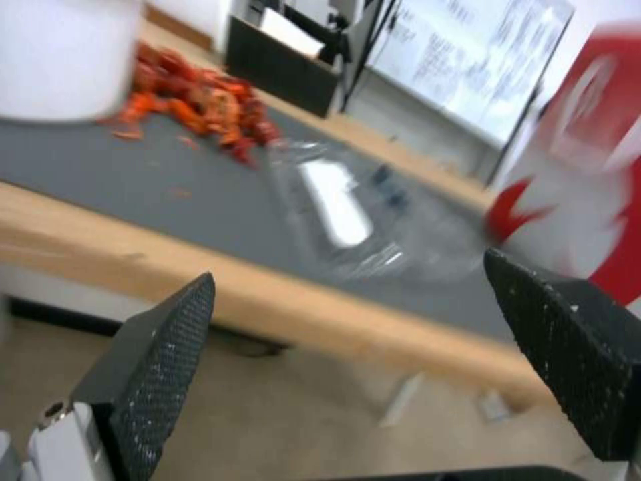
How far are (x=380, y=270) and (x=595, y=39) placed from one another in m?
0.473

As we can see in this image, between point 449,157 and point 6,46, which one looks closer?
point 6,46

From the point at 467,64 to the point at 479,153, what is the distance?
0.899 m

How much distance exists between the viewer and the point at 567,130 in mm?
506

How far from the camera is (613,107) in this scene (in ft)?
1.476

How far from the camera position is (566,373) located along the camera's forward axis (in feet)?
0.261

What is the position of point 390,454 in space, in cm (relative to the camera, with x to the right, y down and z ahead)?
(26.2, 59.8, 121.6)

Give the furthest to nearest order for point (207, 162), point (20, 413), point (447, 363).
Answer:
point (20, 413) > point (207, 162) > point (447, 363)

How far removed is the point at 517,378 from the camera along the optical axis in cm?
31.8

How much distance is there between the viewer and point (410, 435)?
4.366ft

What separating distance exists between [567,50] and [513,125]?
589 mm

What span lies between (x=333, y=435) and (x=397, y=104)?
2394 mm

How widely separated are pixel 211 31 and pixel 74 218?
59.8 cm

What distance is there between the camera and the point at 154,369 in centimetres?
8.0

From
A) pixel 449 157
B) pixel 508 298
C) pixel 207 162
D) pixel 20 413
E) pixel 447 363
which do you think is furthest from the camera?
pixel 449 157

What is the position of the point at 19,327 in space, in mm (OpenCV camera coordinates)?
(-869, 184, 921)

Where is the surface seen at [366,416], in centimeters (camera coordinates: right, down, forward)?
(18.2, 52.0, 129.1)

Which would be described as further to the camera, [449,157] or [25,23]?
[449,157]

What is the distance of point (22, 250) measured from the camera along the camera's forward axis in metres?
0.176

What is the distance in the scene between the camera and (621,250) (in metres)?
0.421

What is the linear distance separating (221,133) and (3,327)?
98.5cm

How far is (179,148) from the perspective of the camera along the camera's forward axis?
1.042ft

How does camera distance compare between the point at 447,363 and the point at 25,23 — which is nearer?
the point at 25,23
